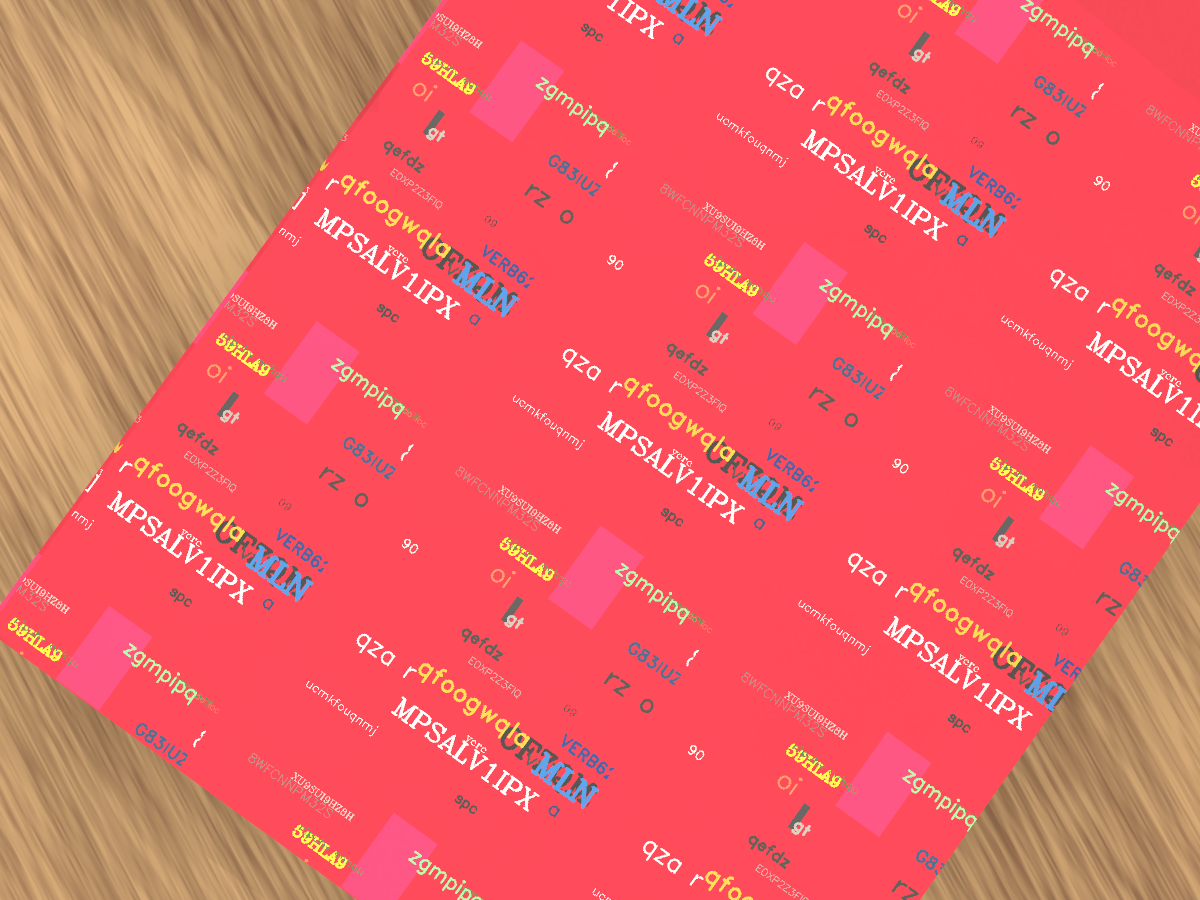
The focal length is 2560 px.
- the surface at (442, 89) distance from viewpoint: 18.3 in.
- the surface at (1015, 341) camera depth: 18.2 in.
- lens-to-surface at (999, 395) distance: 18.2 in.
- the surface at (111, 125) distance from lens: 19.2 in.
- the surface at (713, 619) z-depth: 18.1 in.
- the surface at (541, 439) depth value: 18.2 in.
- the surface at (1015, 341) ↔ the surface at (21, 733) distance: 7.8 in.
